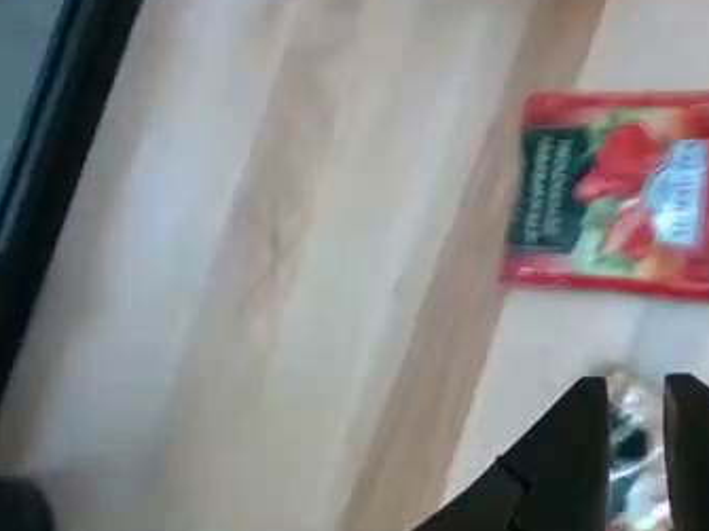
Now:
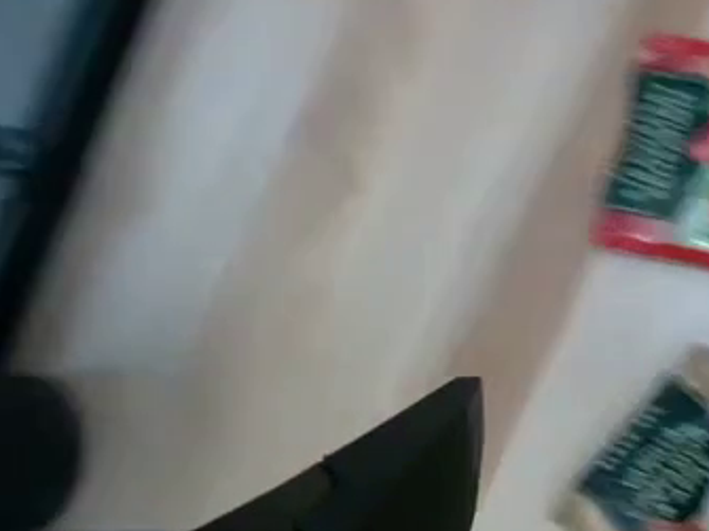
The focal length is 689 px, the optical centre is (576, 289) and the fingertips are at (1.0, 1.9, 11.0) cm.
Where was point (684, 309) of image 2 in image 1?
[588, 329]
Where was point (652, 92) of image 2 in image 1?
[542, 143]
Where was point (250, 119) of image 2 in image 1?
[193, 210]
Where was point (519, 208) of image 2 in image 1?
[439, 257]
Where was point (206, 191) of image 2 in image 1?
[158, 282]
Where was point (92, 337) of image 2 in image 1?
[60, 433]
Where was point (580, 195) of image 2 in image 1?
[490, 240]
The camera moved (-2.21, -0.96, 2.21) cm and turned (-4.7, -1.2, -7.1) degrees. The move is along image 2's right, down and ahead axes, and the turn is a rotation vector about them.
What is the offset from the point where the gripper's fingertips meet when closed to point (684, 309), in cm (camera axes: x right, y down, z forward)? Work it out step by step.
Match in image 1: (588, 329)
Lens distortion: small
Without the rotation = (588, 329) rotated by (4.7, 1.2, 7.1) degrees = (601, 275)
Parallax in x = 601 − 684 = -83 px
Pixels from centre = 601 − 576 = 25 px
Depth = (focal length × move right − pixels from centre × move ahead) ÷ parallax = (689 × (-2.21) − 25 × 2.21) ÷ (-83) = (-1522.69 − 55.25) ÷ (-83) = -1577.94 ÷ (-83) = 19.0 cm
Right of the camera = (x − centre x) × depth ÷ focal length = (684 − 576) × 19.0 ÷ 689 = 3.0 cm
Down from the camera = (y − centre y) × depth ÷ focal length = (309 − 289) × 19.0 ÷ 689 = 0.6 cm
Offset = (right, down, depth) − fingertips = (3.0, 0.6, 19.0) − (1.0, 1.9, 11.0) = (2.0, -1.3, 8.0) cm
Between the fingers? no
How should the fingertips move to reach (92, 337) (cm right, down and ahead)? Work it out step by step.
Match in image 1: (60, 433)
Lens distortion: small
Without the rotation = (60, 433) rotated by (4.7, 1.2, 7.1) degrees = (77, 311)
Parallax in y = 311 − 337 = -26 px
Pixels from centre = 311 − 289 = 22 px
Depth = (focal length × move down − pixels from centre × move ahead) ÷ parallax = (689 × (-0.96) − 22 × 2.21) ÷ (-26) = (-661.44 − 48.62) ÷ (-26) = -710.06 ÷ (-26) = 27.3 cm
Right of the camera ≈ -19.4 cm
Down from the camera ≈ 1.9 cm
Offset = (right, down, depth) − fingertips = (-19.4, 1.9, 27.3) − (1.0, 1.9, 11.0) = (-20.4, 0.0, 16.3) cm
Between the fingers? no
